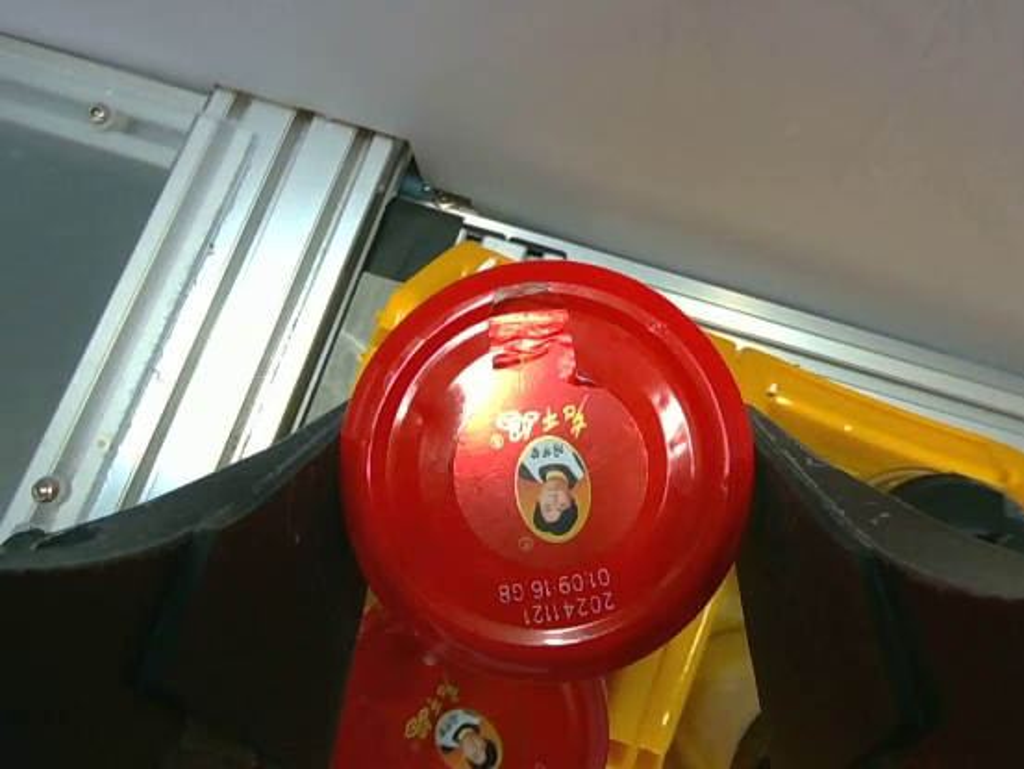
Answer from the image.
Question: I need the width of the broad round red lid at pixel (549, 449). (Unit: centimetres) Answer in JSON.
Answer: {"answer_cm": 6.2}

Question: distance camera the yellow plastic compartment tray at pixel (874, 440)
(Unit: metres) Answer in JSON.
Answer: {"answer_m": 0.270}

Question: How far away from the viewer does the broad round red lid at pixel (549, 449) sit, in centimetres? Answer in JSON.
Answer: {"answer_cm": 11.0}

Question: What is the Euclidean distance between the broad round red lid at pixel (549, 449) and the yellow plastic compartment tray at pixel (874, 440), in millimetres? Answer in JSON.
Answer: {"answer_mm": 197}

